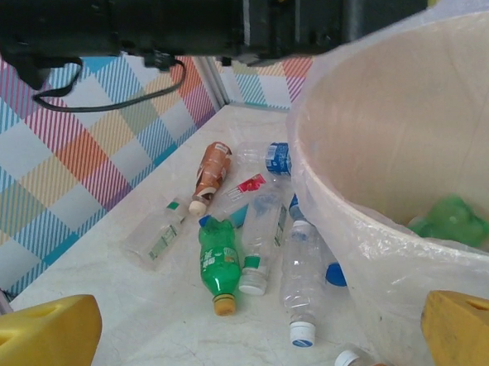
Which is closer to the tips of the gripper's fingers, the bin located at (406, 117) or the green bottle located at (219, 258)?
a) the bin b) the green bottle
a) the bin
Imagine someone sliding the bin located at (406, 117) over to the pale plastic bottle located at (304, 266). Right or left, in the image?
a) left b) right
a) left
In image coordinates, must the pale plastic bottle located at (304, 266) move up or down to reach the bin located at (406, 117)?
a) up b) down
a) up
